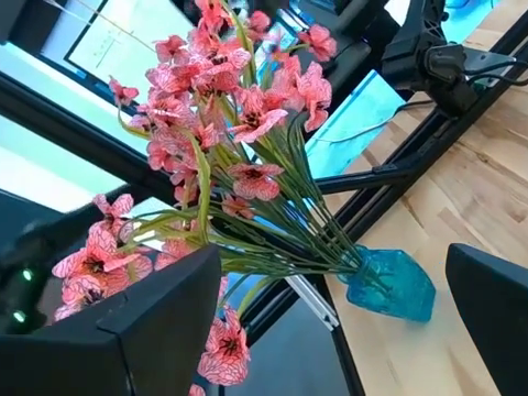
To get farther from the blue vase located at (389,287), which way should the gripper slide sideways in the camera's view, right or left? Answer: Left.
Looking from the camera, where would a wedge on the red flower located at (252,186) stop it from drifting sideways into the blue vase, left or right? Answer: Right.
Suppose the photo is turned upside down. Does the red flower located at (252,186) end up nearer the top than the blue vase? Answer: No.
